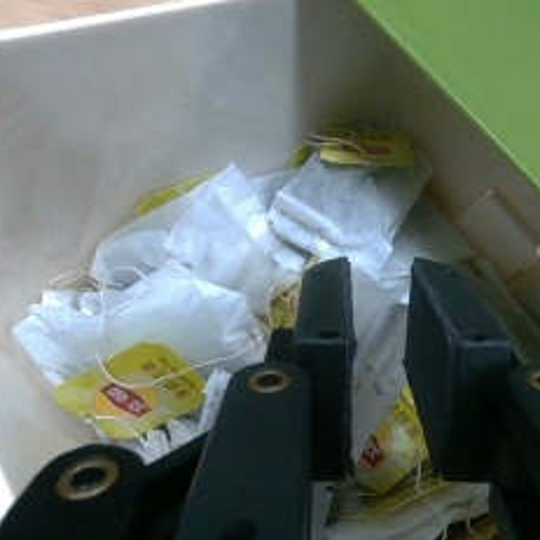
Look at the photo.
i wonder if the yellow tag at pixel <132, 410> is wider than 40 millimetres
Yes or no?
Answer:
No
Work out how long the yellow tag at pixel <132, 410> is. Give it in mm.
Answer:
28 millimetres
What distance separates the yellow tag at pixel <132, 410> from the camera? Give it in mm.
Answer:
126 millimetres
